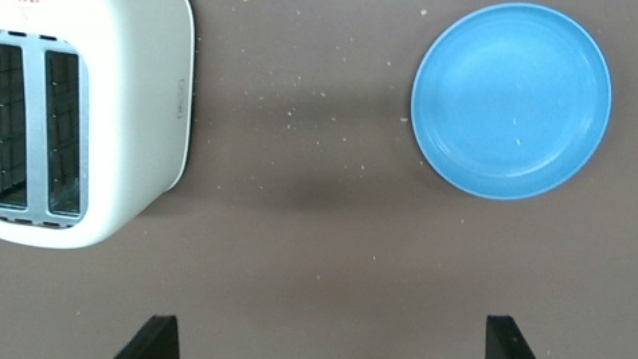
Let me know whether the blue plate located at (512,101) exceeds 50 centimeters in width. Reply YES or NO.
NO.
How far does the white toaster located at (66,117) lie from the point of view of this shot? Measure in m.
The estimated depth of the white toaster located at (66,117) from the camera is 0.413 meters.
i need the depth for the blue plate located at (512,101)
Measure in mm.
Seen from the camera, the blue plate located at (512,101) lies at a depth of 533 millimeters.
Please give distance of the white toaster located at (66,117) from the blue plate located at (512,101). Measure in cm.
The Euclidean distance from the white toaster located at (66,117) to the blue plate located at (512,101) measures 40.7 centimeters.
